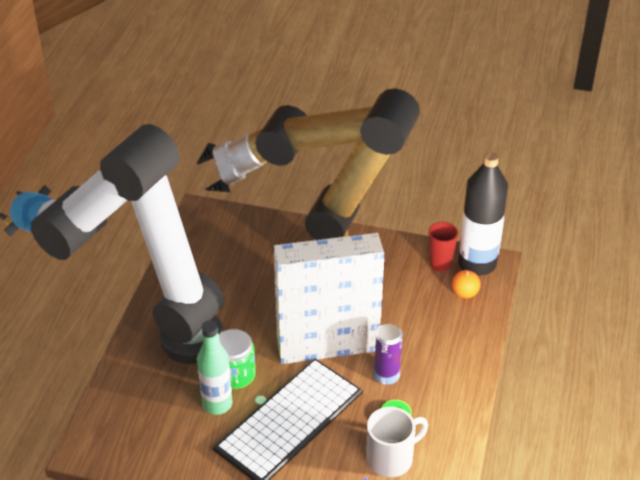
Does the mug at (391,432) sit beyond the 6m mark from the camera? Write 1 for yes and 0 for no.
Answer:
0
What is the distance between the camera and the box at (328,297)? Reply in plain English.
Answer:
Depth: 2.33m.
Please report the distance between the lens and the cup at (442,245). Reply in plain English.
Answer:
2.57m.
Is it the case that the spot at pixel (282,462) is closer to the camera than the spot at pixel (385,265)? Write 1 for yes and 0 for no.
Answer:
1
The jar at (239,356) is less than 4.2m from camera, true? Write 1 for yes and 0 for no.
Answer:
1
